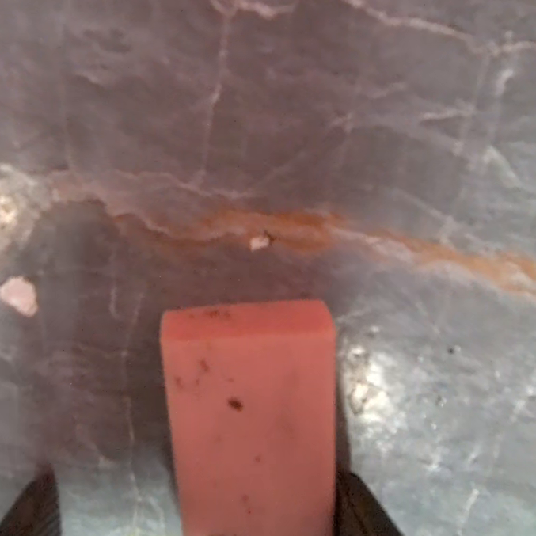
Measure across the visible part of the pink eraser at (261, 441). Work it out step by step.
Physical size ≈ 2.4 cm
Edge pixels: (172, 448), (335, 436)
Size in pixels = √((335 − 172)² + (448 − 436)²) = 163 px
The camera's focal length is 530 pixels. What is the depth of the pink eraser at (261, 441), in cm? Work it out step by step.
Depth = focal length × physical size ÷ size in pixels = 530 × 2.4 ÷ 163 = 7.8 cm
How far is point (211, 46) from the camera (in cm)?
7.2
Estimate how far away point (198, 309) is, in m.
0.083
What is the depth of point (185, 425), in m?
0.078
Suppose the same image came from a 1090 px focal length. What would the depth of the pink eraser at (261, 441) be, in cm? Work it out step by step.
Depth = focal length × physical size ÷ size in pixels = 1090 × 2.4 ÷ 163 = 16.0 cm
